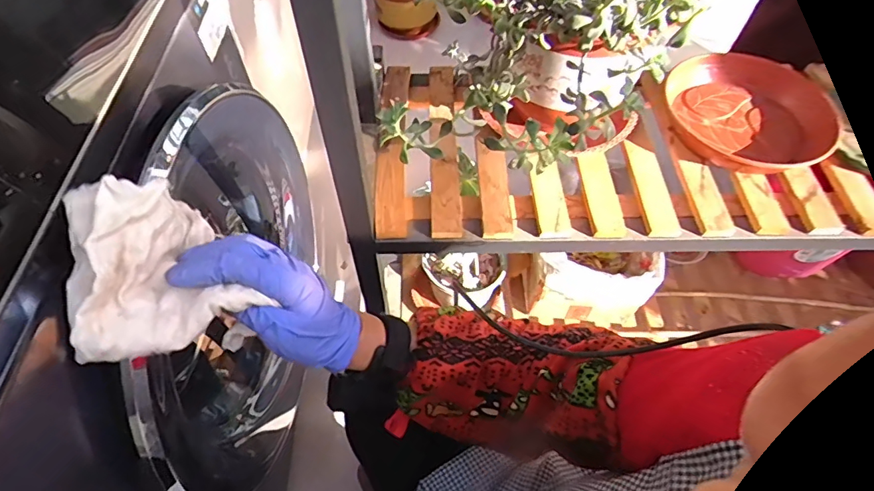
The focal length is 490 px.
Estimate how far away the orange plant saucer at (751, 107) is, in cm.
54.2
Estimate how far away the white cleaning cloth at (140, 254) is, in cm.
34.4
